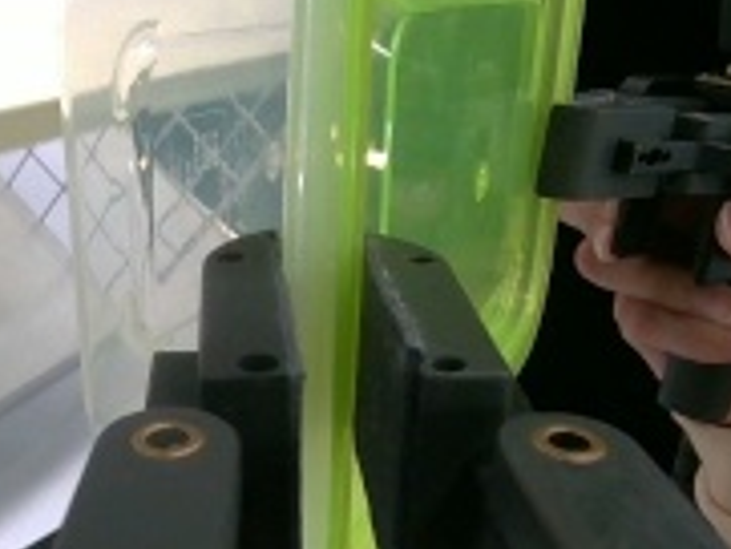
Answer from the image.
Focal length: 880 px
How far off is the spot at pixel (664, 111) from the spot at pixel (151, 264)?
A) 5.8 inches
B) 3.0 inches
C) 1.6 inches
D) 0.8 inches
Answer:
A
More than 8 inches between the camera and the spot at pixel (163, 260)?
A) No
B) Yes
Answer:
A
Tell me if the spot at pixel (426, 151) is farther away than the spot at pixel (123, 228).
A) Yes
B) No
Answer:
A
